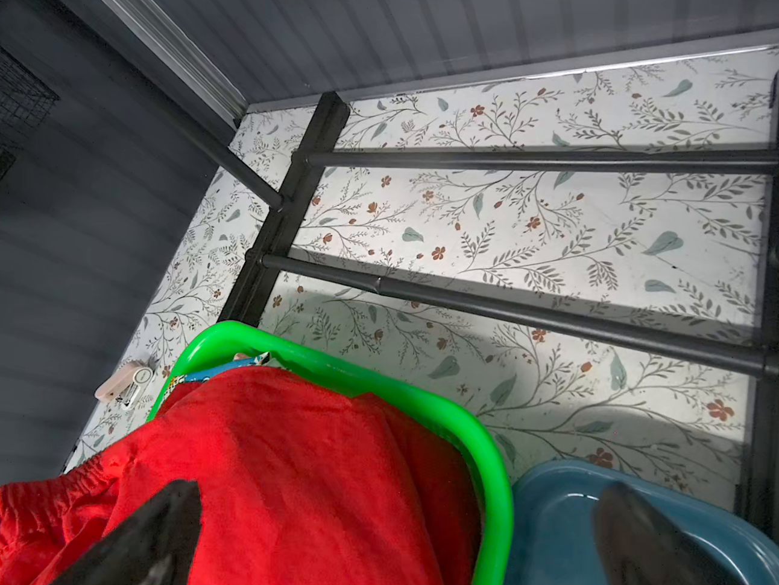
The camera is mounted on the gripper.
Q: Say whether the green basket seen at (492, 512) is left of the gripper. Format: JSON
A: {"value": false}
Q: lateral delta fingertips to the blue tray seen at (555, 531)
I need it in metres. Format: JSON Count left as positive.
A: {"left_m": -0.114}
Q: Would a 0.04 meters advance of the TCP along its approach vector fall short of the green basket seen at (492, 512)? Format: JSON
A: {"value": true}
